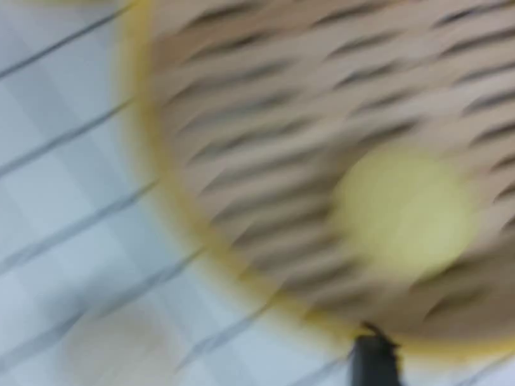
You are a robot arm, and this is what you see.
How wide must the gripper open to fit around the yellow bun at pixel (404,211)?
about 5.3 centimetres
